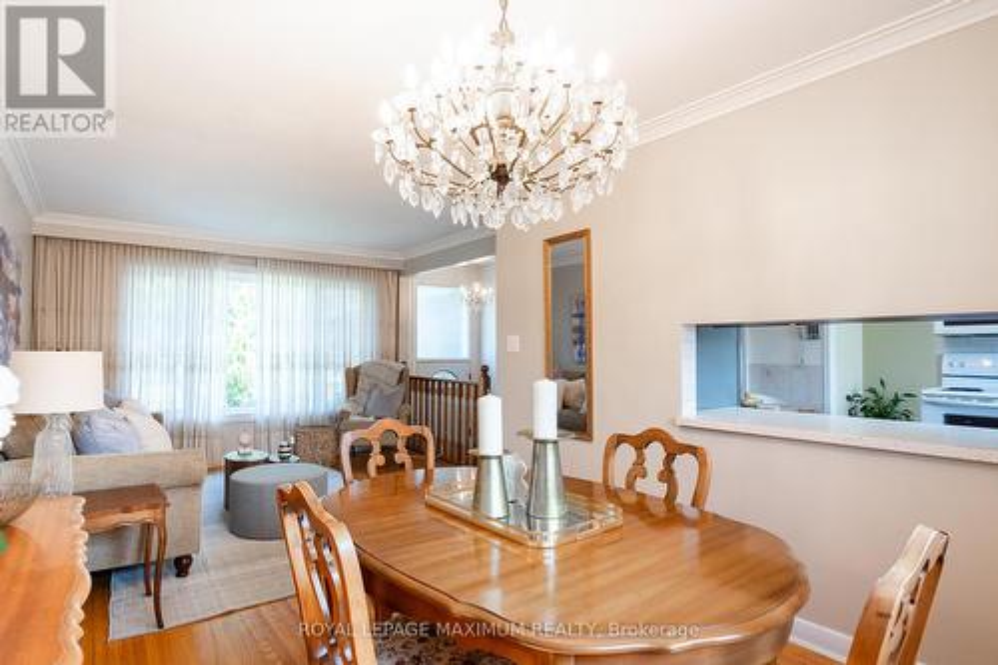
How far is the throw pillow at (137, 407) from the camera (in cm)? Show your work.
Edge pixels: (117, 406), (152, 414)
Real size ≈ 27.3 cm
Size in pixels = √((152 - 117)² + (414 - 406)²) = 36 px
Focal length ≈ 540 px
Distance = focal length · real size / size in pixels = 540 · 27.3 / 36 = 409.5 cm
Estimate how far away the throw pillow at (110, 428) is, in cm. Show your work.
Edge pixels: (72, 432), (138, 432)
Real size ≈ 34.3 cm
Size in pixels = 138 - 72 = 66 px
Distance = focal length · real size / size in pixels = 540 · 34.3 / 66 = 280.6 cm
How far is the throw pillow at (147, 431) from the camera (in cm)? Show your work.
Edge pixels: (114, 408), (172, 450)
Real size ≈ 43.6 cm
Size in pixels = √((172 - 114)² + (450 - 408)²) = 72 px
Distance = focal length · real size / size in pixels = 540 · 43.6 / 72 = 327.0 cm
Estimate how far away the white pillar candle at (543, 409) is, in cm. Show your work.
Edge pixels: (545, 378), (545, 440)
Real size ≈ 17.5 cm
Size in pixels = 440 - 378 = 62 px
Distance = focal length · real size / size in pixels = 540 · 17.5 / 62 = 152.4 cm
